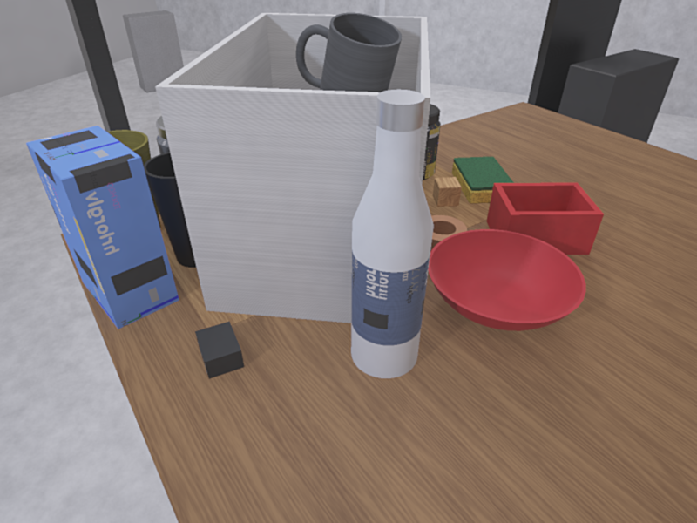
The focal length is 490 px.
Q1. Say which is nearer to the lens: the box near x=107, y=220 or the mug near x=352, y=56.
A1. That's the box.

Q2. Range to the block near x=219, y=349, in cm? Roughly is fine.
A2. Approximately 42cm.

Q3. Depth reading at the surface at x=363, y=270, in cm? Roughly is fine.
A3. I'd say 36cm.

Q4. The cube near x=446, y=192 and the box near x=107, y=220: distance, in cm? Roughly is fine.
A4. About 41cm apart.

